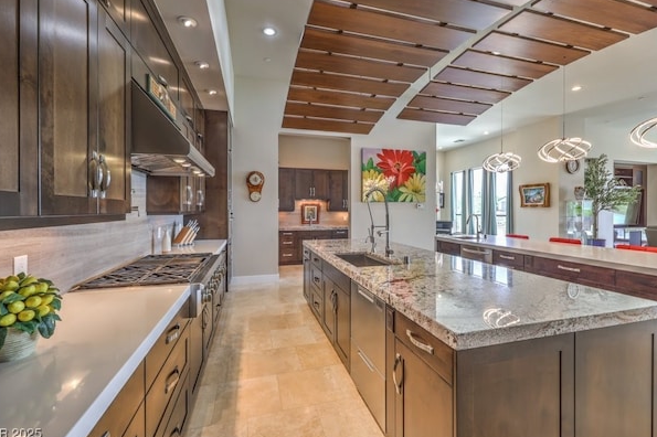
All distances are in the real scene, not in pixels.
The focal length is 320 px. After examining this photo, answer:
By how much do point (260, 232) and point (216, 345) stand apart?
269 cm

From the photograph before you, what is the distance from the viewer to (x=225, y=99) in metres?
4.16

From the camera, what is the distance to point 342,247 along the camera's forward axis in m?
3.47

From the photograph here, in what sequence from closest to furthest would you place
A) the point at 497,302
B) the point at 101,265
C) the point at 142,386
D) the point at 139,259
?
the point at 142,386 → the point at 497,302 → the point at 101,265 → the point at 139,259

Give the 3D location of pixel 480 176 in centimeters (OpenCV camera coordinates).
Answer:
(465, -131, 961)

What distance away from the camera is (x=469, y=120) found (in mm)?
5493

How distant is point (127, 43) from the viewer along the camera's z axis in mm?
1675

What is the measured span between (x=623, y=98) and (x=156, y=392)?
8193 millimetres

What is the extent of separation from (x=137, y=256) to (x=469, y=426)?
2853 mm

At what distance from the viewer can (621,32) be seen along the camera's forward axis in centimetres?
302

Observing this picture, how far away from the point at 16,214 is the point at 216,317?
9.00 ft

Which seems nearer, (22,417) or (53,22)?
(22,417)

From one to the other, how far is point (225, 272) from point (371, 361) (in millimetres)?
3263

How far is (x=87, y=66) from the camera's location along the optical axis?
4.08 feet

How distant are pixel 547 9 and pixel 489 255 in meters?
2.63

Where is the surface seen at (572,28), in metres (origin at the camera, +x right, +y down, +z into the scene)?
(2.33, -1.82, 2.97)

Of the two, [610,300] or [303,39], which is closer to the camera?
[610,300]

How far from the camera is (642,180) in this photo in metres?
8.50

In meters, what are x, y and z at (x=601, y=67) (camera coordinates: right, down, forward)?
(4.02, -2.22, 4.58)

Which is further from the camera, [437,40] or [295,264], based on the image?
[295,264]

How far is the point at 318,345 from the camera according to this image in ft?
10.3

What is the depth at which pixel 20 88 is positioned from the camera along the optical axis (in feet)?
2.82

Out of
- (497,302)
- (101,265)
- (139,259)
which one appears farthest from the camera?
(139,259)
